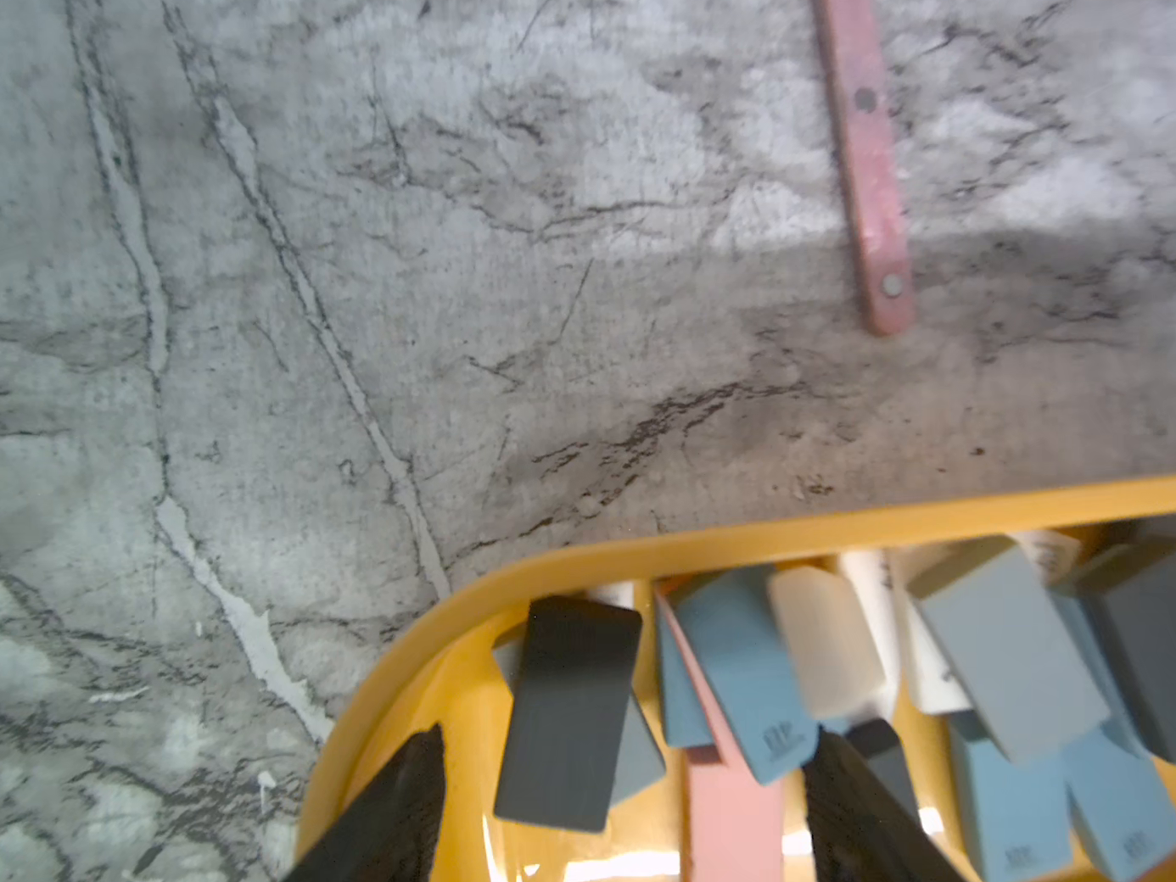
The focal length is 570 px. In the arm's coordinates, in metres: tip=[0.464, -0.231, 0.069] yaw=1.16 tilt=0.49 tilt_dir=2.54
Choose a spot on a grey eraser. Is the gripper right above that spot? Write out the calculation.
Grey eraser: pixel (641, 766)
Where the gripper would land: (607, 717)
Gap right in the picture ≈ 0.009 m
Gap up in the picture ≈ -0.017 m
Picture right, in the arm's axes = (cos(yaw), sin(yaw)) = (cos(1.16), sin(1.16)) = (0.399, 0.917)
Picture up, in the arm's axes = (-sin(yaw), cos(yaw)) = (-0.917, 0.399)
Move = gap right * picture right + gap up * picture up = 0.009 * (0.399, 0.917) + (-0.017) * (-0.917, 0.399) = (0.019, 0.001) m
New position = tip + move = (0.464, -0.231) + (0.019, 0.001) = (0.483, -0.230) m
Distance to move = sqrt(0.019^2 + 0.001^2) = 0.019 m
Lined up (within 0.02 m)? 0.019 < 0.02, so yes
